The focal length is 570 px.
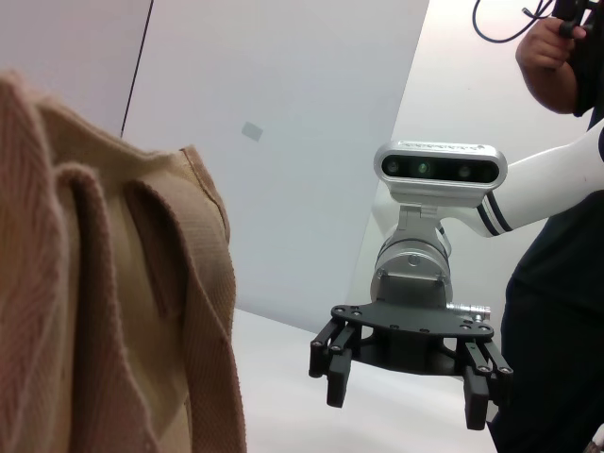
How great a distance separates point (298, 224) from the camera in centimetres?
87.6

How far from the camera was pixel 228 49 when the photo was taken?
87.6cm

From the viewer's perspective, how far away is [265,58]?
0.87 meters

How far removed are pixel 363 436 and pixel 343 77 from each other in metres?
0.54

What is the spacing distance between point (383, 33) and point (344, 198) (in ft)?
0.81

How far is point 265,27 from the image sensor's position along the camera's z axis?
2.843ft

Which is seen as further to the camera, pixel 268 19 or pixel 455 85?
pixel 455 85

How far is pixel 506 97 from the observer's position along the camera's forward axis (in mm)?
1435

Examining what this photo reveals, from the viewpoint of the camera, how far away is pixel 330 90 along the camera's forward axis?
2.824 feet

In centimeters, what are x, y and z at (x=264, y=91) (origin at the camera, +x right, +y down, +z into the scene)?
(-4.7, -21.0, 87.4)

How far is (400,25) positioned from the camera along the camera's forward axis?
2.757 ft

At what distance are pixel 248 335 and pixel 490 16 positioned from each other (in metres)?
1.13

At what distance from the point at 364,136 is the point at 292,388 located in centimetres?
43.3

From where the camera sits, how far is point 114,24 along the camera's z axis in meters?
0.83

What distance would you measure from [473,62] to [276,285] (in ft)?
2.90

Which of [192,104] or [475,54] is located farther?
[475,54]

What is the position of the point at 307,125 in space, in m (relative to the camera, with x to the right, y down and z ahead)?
(0.017, -0.156, 0.869)

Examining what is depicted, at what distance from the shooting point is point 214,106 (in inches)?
34.84

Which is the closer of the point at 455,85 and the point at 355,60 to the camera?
the point at 355,60

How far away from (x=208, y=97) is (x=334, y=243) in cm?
29.7

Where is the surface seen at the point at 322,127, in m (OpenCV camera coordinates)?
(0.040, -0.153, 0.865)
